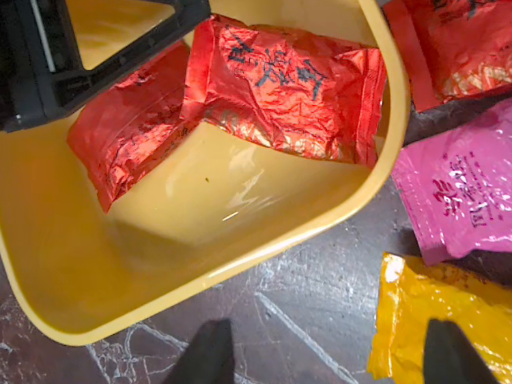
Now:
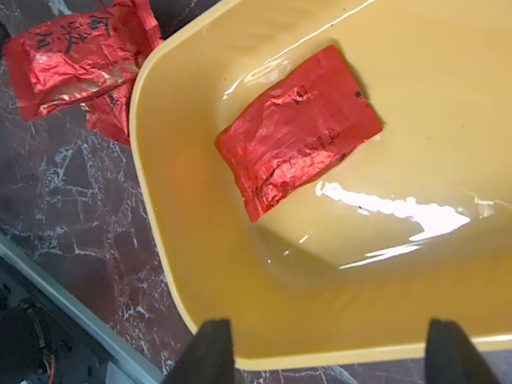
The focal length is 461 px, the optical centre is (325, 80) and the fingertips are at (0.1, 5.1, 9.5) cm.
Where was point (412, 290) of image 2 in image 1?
[248, 237]
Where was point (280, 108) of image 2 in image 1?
[122, 92]
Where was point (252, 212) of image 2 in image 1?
[105, 202]
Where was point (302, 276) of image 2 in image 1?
[160, 261]
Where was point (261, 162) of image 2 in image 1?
[106, 145]
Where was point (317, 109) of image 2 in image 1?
[157, 88]
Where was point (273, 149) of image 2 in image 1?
[116, 130]
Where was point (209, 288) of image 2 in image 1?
[62, 286]
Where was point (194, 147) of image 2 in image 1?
[46, 148]
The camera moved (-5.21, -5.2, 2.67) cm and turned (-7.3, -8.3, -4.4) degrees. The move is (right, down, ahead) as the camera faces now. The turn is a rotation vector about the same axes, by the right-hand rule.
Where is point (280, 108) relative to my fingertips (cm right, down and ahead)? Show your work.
Same point in image 1: (122, 92)
Lens distortion: small
With the camera's turn undone = (122, 92) rotated by (7.3, 8.3, 4.4) degrees = (198, 21)
Parallax in y = 21 - 108 = -87 px
Pixels from centre = 21 - 80 = -59 px
Depth = (focal length * move down - pixels from centre * move ahead) / parallax = (461 * (-5.2) - (-59) * 2.67) / (-87) = (-2397.2 - (-157.53)) / (-87) = -2239.67 / (-87) = 25.7 cm
Right of the camera = (x - centre x) * depth / focal length = (280 - 325) * 25.7 / 461 = -2.5 cm
Down from the camera = (y - centre y) * depth / focal length = (108 - 80) * 25.7 / 461 = 1.6 cm
Offset = (right, down, depth) - fingertips = (-2.5, 1.6, 25.7) - (0.1, 5.1, 9.5) = (-2.6, -3.5, 16.2) cm
Between the fingers? no
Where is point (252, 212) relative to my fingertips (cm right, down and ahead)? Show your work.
Same point in image 1: (105, 202)
Lens distortion: small
With the camera's turn undone = (105, 202) rotated by (7.3, 8.3, 4.4) degrees = (180, 123)
Parallax in y = 123 - 212 = -89 px
Pixels from centre = 123 - 80 = 43 px
Depth = (focal length * move down - pixels from centre * move ahead) / parallax = (461 * (-5.2) - 43 * 2.67) / (-89) = (-2397.2 - 114.81) / (-89) = -2512.01 / (-89) = 28.2 cm
Right of the camera: about -4.4 cm
Down from the camera: about 7.5 cm
Offset = (right, down, depth) - fingertips = (-4.4, 7.5, 28.2) - (0.1, 5.1, 9.5) = (-4.5, 2.4, 18.7) cm
Between the fingers? no
